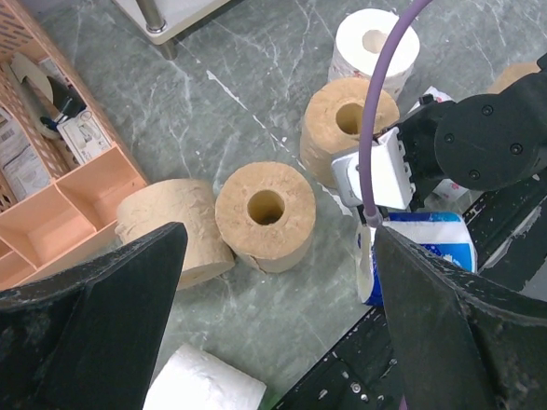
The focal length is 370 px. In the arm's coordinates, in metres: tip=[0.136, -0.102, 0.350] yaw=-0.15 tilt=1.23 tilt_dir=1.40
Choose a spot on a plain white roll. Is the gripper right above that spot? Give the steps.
Plain white roll: at (196, 379)
Where the gripper would land: (289, 296)
Gap right in the image ≈ -0.091 m
Gap up in the image ≈ -0.087 m
Image right, in the arm's axes = (cos(yaw), sin(yaw)) = (cos(-0.15), sin(-0.15)) = (0.989, -0.149)
Image up, in the arm's axes = (-sin(yaw), cos(yaw)) = (0.149, 0.989)
Move = gap right × image right + gap up × image up = -0.091 × (0.989, -0.149) + (-0.087) × (0.149, 0.989) = (-0.103, -0.072) m
Target = tip + move = (0.136, -0.102) + (-0.103, -0.072) = (0.033, -0.174) m
Length of the move = √((-0.103)² + (-0.072)²) = 0.126 m
Lined up (within 0.02 m)? 0.126 ≥ 0.02, so no
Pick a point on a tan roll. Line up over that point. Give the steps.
Tan roll: at (266, 200)
Where the gripper would land: (289, 296)
Gap right in the image ≈ -0.027 m
Gap up in the image ≈ 0.100 m
Image right, in the arm's axes = (cos(yaw), sin(yaw)) = (cos(-0.15), sin(-0.15)) = (0.989, -0.149)
Image up, in the arm's axes = (-sin(yaw), cos(yaw)) = (0.149, 0.989)
Move = gap right × image right + gap up × image up = -0.027 × (0.989, -0.149) + 0.100 × (0.149, 0.989) = (-0.012, 0.103) m
Target = tip + move = (0.136, -0.102) + (-0.012, 0.103) = (0.124, 0.001) m
Length of the move = √((-0.012)² + 0.103²) = 0.104 m
Already lined up (within 0.02 m)? 0.104 ≥ 0.02, so no
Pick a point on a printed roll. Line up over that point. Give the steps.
Printed roll: at (363, 32)
Where the gripper would land: (289, 296)
Gap right in the image ≈ 0.094 m
Gap up in the image ≈ 0.322 m
Image right, in the arm's axes = (cos(yaw), sin(yaw)) = (cos(-0.15), sin(-0.15)) = (0.989, -0.149)
Image up, in the arm's axes = (-sin(yaw), cos(yaw)) = (0.149, 0.989)
Move = gap right × image right + gap up × image up = 0.094 × (0.989, -0.149) + 0.322 × (0.149, 0.989) = (0.141, 0.304) m
Target = tip + move = (0.136, -0.102) + (0.141, 0.304) = (0.277, 0.202) m
Length of the move = √(0.141² + 0.304²) = 0.335 m
Already lined up (within 0.02 m)? 0.335 ≥ 0.02, so no
